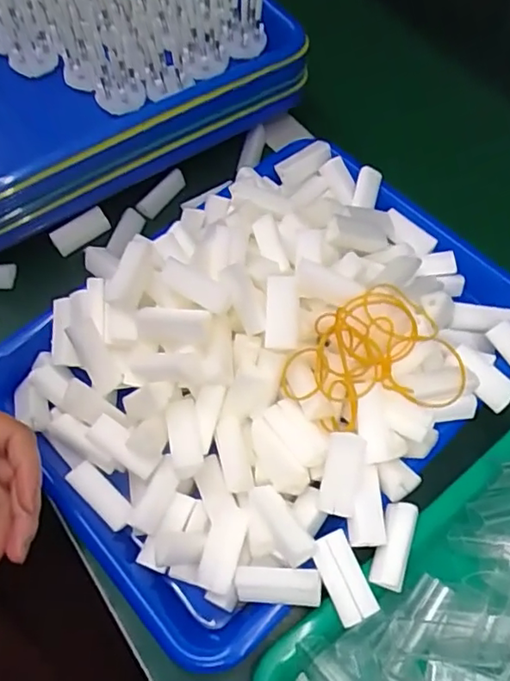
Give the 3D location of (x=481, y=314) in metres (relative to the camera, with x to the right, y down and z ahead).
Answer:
(0.158, -0.018, 0.400)

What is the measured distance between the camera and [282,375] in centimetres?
36.5

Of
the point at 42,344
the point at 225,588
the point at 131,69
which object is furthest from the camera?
the point at 131,69

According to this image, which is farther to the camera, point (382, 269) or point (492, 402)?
point (382, 269)

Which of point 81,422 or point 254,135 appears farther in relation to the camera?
point 254,135

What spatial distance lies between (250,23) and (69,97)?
0.161 meters

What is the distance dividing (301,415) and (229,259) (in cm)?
10.4

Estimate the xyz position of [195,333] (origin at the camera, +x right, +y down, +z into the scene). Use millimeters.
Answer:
(-36, -4, 346)

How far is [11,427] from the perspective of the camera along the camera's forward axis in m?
0.296

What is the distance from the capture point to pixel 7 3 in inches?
18.05

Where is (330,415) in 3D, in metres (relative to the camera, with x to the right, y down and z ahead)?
(0.046, 0.046, 0.347)

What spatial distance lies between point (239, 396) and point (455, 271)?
191 millimetres

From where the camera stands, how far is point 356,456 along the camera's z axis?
1.085ft

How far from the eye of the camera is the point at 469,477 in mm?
350

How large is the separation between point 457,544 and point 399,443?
0.236 ft

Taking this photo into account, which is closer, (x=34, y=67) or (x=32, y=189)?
(x=32, y=189)

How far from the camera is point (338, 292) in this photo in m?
0.371

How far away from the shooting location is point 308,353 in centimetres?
36.0

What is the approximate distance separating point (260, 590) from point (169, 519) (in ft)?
0.229

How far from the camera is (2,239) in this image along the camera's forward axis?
16.90 inches

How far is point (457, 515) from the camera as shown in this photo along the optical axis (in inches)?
13.64

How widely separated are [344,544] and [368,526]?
0.019 meters

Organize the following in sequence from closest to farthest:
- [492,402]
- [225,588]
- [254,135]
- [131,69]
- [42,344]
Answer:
[225,588]
[492,402]
[42,344]
[131,69]
[254,135]
